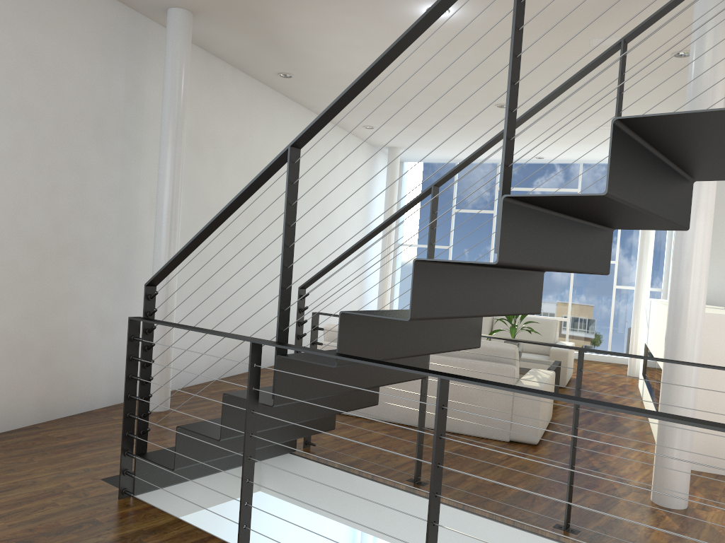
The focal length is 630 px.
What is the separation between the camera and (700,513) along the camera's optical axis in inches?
107

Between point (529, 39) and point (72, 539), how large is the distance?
351 cm

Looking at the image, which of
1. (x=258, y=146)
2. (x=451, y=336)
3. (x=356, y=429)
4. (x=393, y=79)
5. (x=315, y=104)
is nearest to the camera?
(x=451, y=336)

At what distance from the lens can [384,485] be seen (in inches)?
113

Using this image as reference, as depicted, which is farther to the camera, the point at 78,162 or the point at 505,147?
the point at 78,162

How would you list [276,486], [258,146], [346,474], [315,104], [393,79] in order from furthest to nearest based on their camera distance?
[315,104] > [258,146] > [393,79] > [276,486] > [346,474]

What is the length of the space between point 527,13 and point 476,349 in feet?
6.28

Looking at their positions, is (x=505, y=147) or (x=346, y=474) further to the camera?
(x=346, y=474)

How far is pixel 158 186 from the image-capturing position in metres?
3.76

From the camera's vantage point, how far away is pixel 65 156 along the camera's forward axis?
3391 millimetres

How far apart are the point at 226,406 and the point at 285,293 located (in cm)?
48

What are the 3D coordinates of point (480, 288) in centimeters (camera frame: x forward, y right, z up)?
(200, 38, 0)

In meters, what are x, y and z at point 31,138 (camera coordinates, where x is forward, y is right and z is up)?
(3.19, -1.68, 0.76)

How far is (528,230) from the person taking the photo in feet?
5.47

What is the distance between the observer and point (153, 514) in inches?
90.9

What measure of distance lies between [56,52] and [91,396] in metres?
1.92

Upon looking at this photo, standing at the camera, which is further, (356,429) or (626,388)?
(626,388)

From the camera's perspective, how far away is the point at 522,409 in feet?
11.8

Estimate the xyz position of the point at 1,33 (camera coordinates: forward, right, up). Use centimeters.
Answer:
(299, -172, 121)

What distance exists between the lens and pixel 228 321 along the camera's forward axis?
196 inches

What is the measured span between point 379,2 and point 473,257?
513 cm

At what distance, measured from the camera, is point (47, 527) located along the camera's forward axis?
7.04 ft

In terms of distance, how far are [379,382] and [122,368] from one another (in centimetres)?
215
